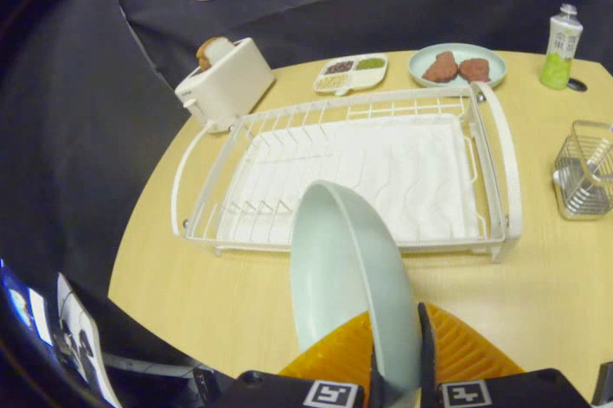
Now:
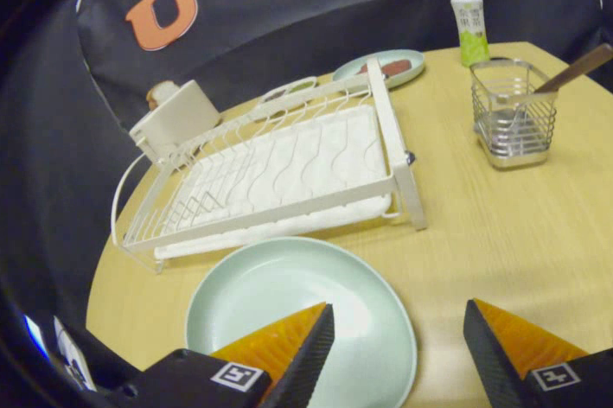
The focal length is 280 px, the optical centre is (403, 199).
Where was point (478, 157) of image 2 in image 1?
[550, 201]
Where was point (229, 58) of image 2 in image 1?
[289, 17]
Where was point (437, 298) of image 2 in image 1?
[503, 322]
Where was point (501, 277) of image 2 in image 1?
[547, 312]
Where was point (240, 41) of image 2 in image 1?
[305, 2]
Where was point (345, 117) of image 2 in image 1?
[428, 122]
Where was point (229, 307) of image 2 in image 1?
[319, 312]
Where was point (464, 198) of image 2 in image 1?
[534, 241]
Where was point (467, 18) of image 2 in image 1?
[562, 42]
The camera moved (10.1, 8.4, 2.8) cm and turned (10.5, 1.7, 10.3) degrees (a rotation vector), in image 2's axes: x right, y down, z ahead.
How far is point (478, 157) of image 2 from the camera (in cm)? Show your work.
Same point in image 1: (550, 201)
Lens distortion: too large to triangulate
Depth ~ 30.8 cm
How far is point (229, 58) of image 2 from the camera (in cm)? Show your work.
Same point in image 1: (289, 17)
Lens distortion: too large to triangulate
Depth ~ 60.2 cm
